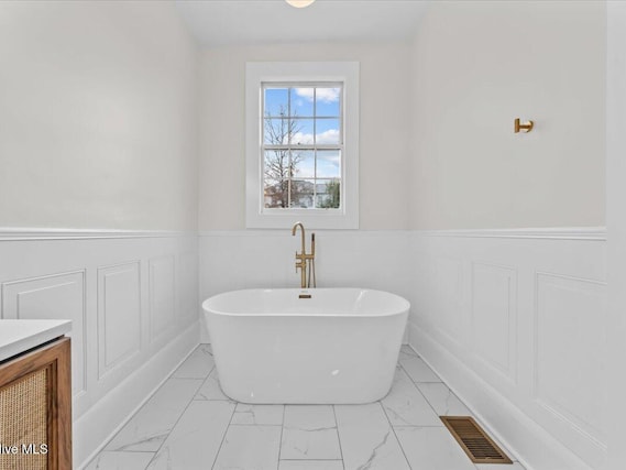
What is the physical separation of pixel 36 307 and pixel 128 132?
1022 millimetres

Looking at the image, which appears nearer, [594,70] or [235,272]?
[594,70]

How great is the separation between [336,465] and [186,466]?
59cm

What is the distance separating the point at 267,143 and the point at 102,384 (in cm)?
220

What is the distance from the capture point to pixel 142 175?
6.80 feet

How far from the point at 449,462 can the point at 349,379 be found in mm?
619

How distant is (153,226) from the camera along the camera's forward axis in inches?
87.4

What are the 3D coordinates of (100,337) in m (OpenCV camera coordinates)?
(-0.96, 0.46, 1.64)

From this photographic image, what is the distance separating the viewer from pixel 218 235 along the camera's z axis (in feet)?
10.2

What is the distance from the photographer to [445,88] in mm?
2423

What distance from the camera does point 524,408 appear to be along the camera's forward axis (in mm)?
1564

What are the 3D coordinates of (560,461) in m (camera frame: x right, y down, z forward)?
(0.87, 0.80, 1.34)

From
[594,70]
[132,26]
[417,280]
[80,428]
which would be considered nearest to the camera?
[594,70]

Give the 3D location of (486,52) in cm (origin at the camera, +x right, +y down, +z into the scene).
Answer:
(87, -92, 191)

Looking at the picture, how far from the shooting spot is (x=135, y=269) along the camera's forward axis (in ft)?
6.55

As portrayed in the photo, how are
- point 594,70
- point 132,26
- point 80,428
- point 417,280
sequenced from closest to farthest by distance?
point 594,70
point 80,428
point 132,26
point 417,280

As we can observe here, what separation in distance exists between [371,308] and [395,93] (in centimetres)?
178

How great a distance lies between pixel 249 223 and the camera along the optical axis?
308 cm

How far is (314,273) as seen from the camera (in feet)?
9.95

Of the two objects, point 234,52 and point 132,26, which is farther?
point 234,52

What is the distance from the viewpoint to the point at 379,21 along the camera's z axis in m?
2.83

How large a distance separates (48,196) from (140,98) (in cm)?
93
